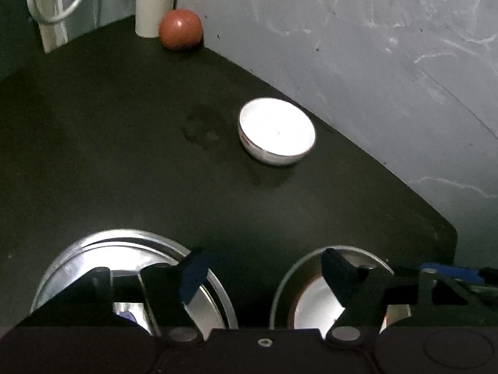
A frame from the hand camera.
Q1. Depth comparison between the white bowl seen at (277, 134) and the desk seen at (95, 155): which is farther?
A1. I'd go with the white bowl.

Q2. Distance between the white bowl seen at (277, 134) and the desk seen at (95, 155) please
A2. Around 20.7 cm.

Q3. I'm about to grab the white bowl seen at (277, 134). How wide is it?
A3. My estimate is 8.8 cm.

